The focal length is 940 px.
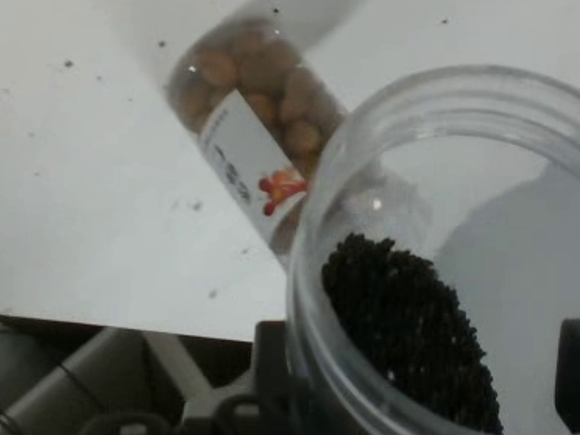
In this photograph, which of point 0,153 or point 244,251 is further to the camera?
point 244,251

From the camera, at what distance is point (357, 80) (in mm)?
532

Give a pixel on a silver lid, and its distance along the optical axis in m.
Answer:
[253,111], 0.400 m

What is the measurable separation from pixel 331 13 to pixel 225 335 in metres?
0.347

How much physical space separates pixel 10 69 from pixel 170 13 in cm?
7.0

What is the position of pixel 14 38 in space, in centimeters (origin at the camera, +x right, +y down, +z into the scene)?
(-10.1, -6.6, 35.1)

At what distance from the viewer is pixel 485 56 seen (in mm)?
609

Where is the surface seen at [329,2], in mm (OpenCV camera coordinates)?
(19, -102, 454)

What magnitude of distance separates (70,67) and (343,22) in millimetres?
153

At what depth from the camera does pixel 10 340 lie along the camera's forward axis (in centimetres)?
163.1

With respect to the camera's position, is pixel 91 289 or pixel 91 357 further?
pixel 91 357

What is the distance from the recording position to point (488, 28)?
1.899 feet

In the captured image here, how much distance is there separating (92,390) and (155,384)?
0.116 meters

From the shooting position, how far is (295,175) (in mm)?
387

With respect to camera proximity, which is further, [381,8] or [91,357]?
[91,357]

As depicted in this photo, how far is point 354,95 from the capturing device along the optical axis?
1.793 ft

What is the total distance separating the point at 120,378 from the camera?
144.2 cm

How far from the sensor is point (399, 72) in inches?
21.90
